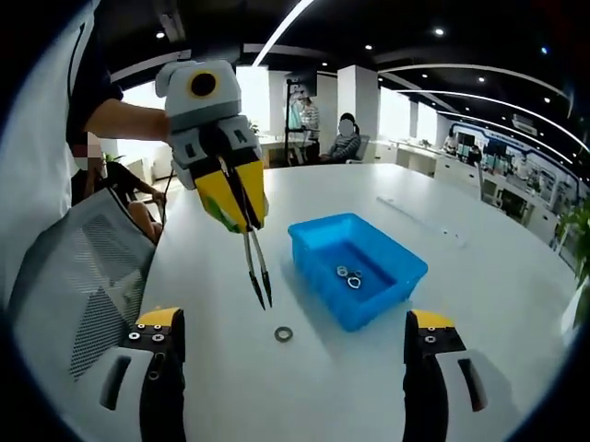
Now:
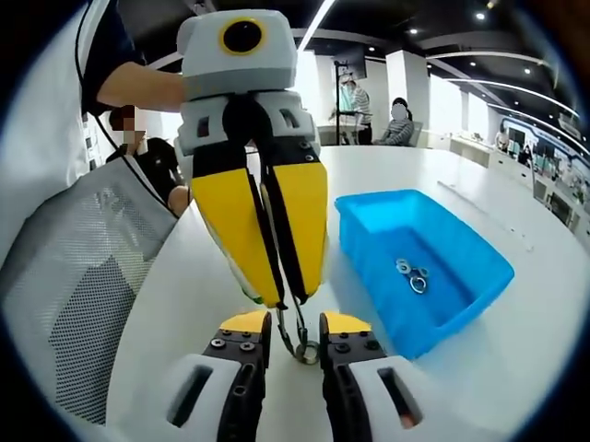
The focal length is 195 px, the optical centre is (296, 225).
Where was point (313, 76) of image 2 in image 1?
[265, 92]
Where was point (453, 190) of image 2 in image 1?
[390, 204]
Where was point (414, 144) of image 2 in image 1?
[361, 156]
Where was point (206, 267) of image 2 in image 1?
[193, 286]
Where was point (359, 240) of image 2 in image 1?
[307, 257]
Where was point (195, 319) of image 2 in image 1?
[195, 326]
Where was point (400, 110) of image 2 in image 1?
[347, 125]
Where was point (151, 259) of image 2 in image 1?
[140, 285]
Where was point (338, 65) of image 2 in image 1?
[290, 84]
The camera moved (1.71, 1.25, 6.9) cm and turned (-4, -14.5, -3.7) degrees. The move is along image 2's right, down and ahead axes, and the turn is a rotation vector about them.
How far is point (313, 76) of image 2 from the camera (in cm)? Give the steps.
In image 1: (265, 92)
Lens distortion: too large to triangulate
Depth by eye ≈ 322.1 cm
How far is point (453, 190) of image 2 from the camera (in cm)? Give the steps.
In image 1: (390, 204)
Lens distortion: too large to triangulate
Depth by eye ≈ 33.8 cm
